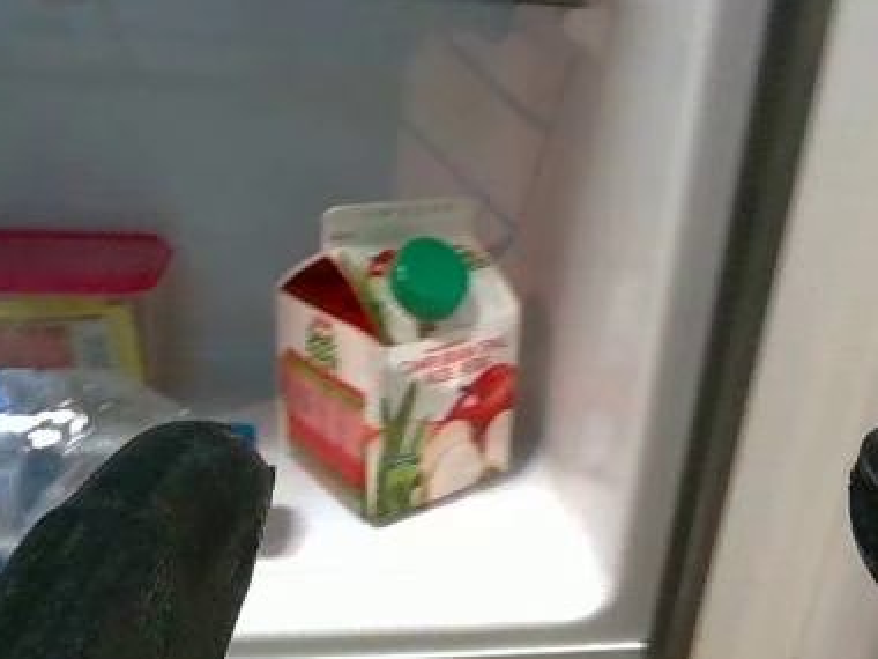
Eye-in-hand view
**Question:** If the ratio of the length of the round green screw cap @ <430, 276> to the length of the juice carton @ <400, 322> were reported as greater than 1, would that be an error?
**Answer:** Yes.

**Question:** If the juice carton @ <400, 322> were used as a stand-in for the size of the round green screw cap @ <430, 276>, would that underestimate or overestimate the size of the round green screw cap @ <430, 276>?
**Answer:** Overestimate.

